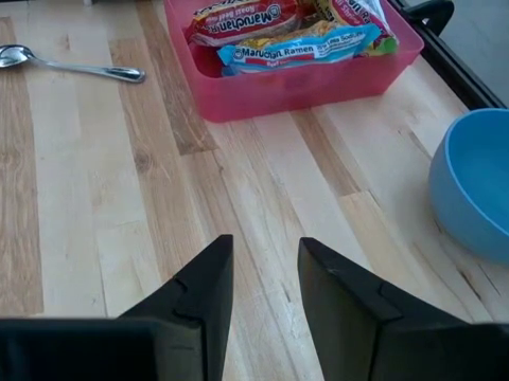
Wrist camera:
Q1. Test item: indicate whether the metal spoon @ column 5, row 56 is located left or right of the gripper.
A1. Left.

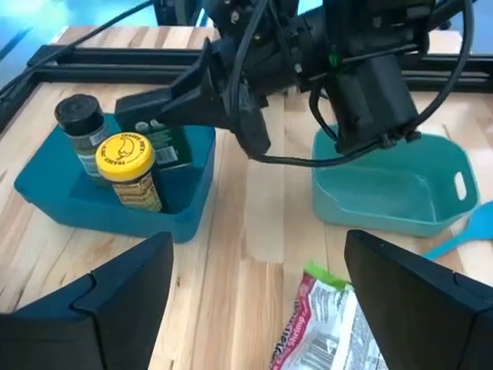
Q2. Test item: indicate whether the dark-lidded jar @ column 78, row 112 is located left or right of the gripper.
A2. Left.

